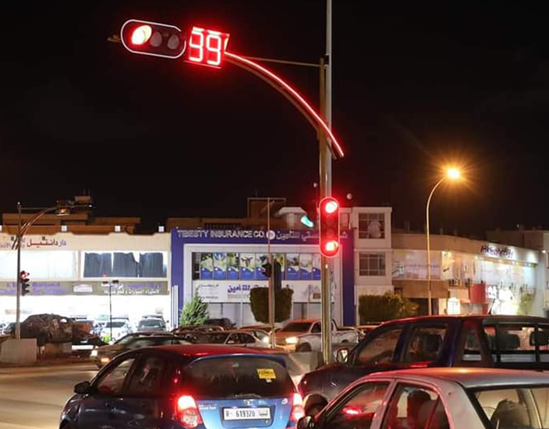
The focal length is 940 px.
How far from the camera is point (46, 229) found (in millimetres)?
78650

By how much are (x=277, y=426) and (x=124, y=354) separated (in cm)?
210

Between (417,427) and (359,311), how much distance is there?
2558 inches

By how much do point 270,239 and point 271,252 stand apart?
0.96m

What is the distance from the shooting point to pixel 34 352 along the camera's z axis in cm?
3791

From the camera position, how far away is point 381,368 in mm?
11027

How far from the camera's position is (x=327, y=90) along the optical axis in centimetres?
1762

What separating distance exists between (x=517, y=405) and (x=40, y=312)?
6840cm

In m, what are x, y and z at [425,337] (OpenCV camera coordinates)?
(1.70, 1.38, 10.64)

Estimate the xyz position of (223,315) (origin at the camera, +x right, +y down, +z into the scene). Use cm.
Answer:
(-382, 763, 7116)

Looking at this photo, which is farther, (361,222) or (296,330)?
(361,222)

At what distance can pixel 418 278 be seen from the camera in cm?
7661

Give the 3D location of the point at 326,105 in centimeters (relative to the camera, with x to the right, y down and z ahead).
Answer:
(98, -203, 1757)

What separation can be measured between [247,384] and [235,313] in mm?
61955

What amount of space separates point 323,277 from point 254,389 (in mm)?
7453

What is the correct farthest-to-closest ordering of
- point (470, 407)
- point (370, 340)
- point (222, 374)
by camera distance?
point (370, 340)
point (222, 374)
point (470, 407)

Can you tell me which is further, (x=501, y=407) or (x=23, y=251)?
(x=23, y=251)

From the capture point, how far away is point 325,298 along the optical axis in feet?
56.2

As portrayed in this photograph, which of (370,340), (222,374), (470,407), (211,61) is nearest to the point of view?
(470,407)

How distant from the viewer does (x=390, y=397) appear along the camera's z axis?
653 centimetres

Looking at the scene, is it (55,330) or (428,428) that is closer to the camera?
(428,428)

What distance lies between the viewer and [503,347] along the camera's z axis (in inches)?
395

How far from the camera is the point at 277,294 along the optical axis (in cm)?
6072
